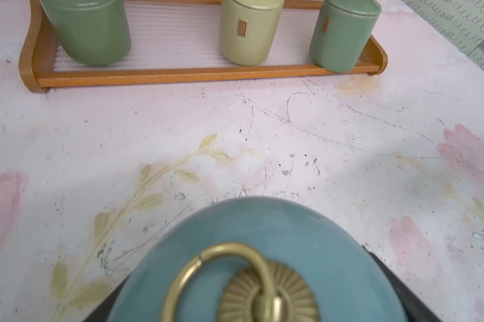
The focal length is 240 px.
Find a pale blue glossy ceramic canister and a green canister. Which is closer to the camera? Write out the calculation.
Pale blue glossy ceramic canister: at (363, 319), depth: about 5.7 cm
Green canister: at (349, 12), depth: about 30.7 cm
Depths: 5.7 < 30.7
Answer: pale blue glossy ceramic canister
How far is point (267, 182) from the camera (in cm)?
27.5
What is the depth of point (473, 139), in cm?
39.4
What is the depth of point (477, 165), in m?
0.363
